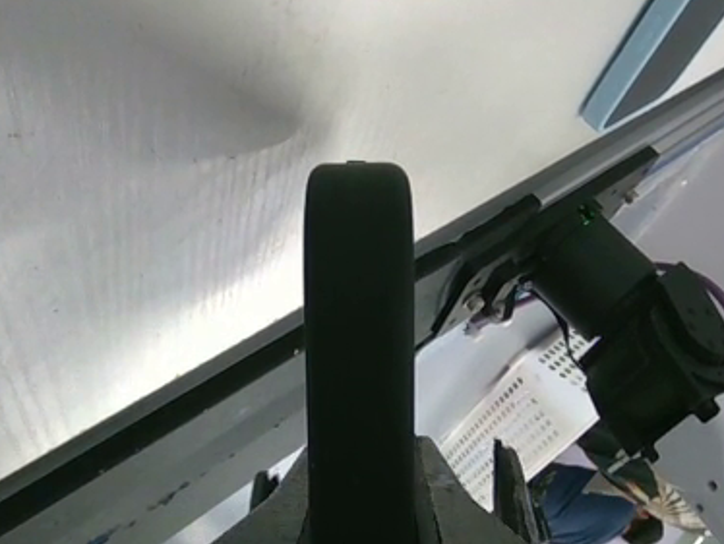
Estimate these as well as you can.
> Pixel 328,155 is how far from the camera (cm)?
22.7
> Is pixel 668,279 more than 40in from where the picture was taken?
No.
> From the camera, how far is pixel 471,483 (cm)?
94.2
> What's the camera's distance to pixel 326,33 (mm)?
184
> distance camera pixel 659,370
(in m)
0.421
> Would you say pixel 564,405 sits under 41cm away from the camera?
No.
